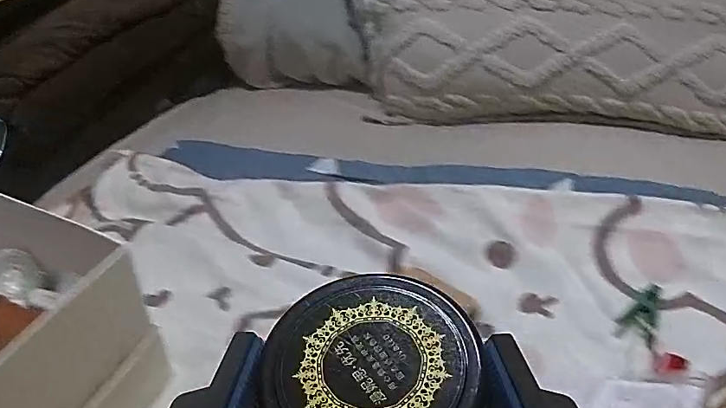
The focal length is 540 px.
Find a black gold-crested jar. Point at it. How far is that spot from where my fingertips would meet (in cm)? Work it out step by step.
Where the fingertips would meet: pixel (379, 358), depth ~ 12.9 cm
Black gold-crested jar: pixel (371, 377), depth ~ 10.4 cm
Forward = object depth - fingertip depth = 10.4 - 12.9 = -2.5 cm
Right of the fingertips ~ -0.2 cm
Down from the fingertips ~ -0.3 cm
Total distance = sqrt(forward**2 + right**2 + down**2) = sqrt((-2.5)**2 + (-0.2)**2 + (-0.3)**2) = 2.5 cm
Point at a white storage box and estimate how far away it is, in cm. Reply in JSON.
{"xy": [60, 377], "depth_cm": 25.3}
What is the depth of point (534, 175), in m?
0.501
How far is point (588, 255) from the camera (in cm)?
38.8
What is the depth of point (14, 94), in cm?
54.1
